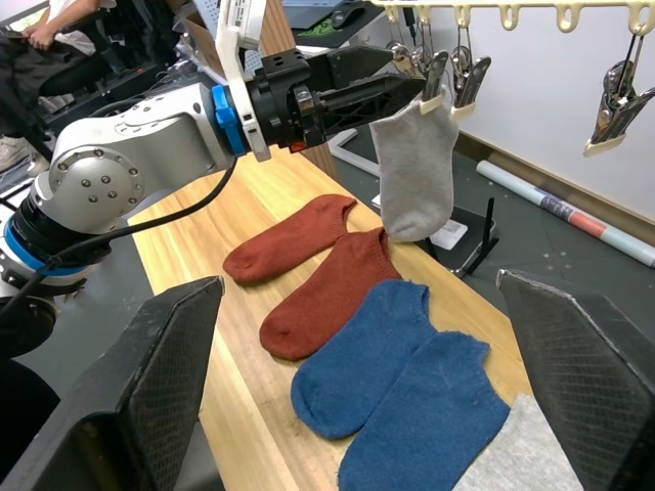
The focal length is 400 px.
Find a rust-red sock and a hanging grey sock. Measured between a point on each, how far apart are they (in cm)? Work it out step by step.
Rust-red sock: pixel (289, 238), depth ≈ 51.9 cm
Hanging grey sock: pixel (412, 174), depth ≈ 39.7 cm
Gap in the image plane ≈ 14.9 cm
Depth gap = 51.9 - 39.7 = 12.2 cm
Straight-line distance = √(gap in the image plane² + depth gap²) = √(14.9² + 12.2²) = 19.3 cm
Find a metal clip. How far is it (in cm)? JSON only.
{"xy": [434, 82], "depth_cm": 29.4}
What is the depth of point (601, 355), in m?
0.066
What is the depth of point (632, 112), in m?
0.205
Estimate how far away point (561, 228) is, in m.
1.094
